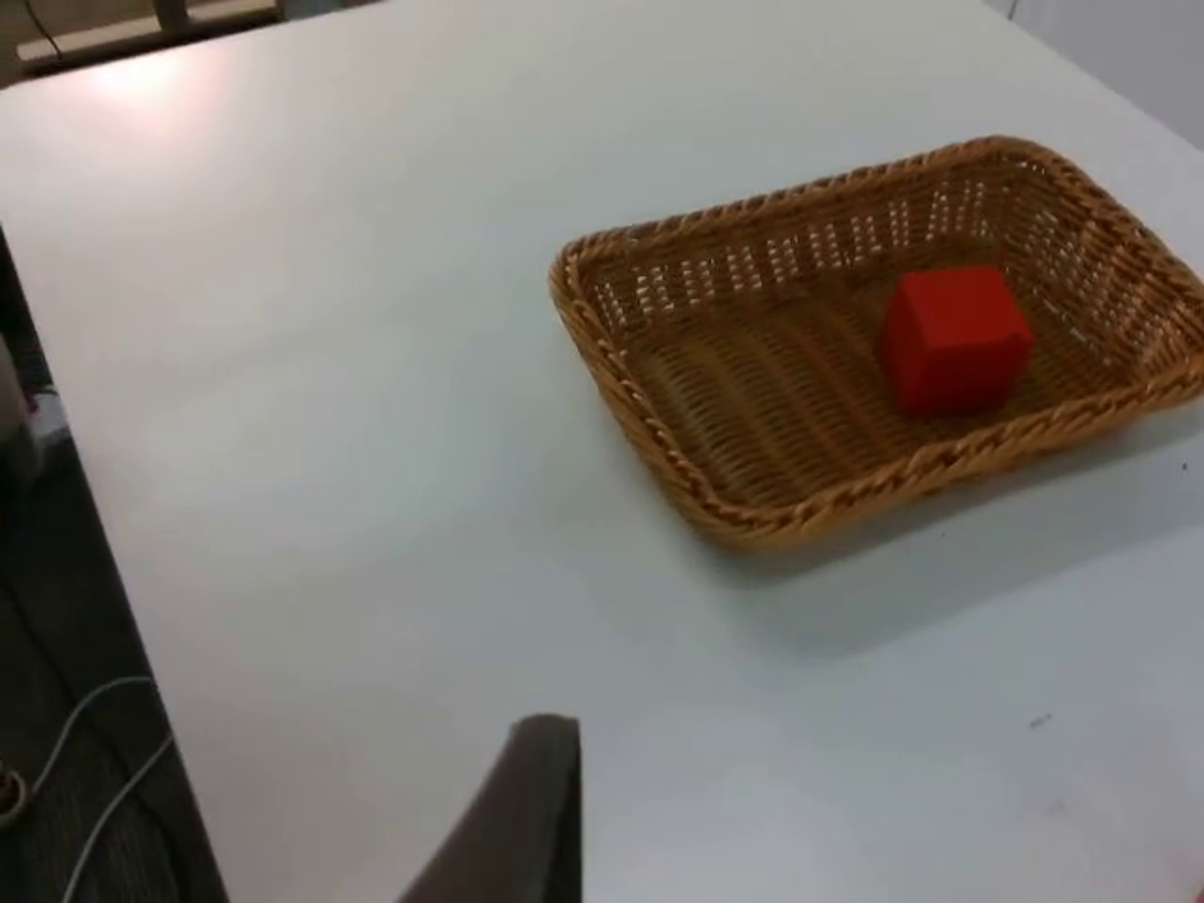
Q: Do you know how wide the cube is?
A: 7.6 centimeters
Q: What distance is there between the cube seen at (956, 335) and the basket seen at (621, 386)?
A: 15.4 centimeters
